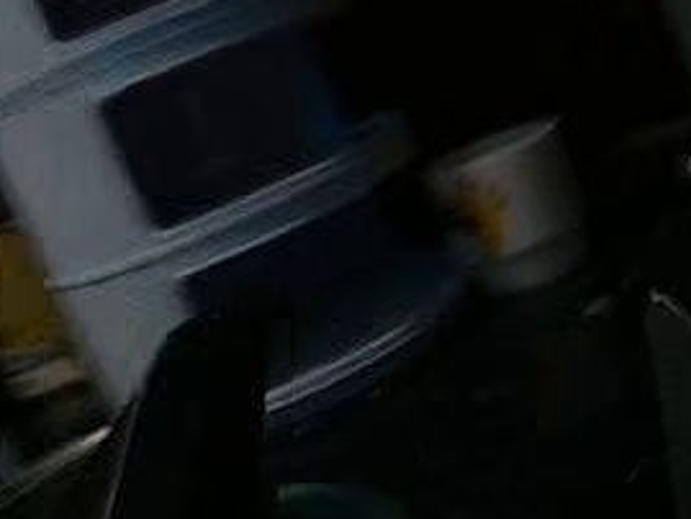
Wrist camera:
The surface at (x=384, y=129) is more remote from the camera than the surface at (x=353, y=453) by 105 millimeters.
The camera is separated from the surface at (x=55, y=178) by 552 millimeters.
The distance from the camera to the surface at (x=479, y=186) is 579 millimeters.
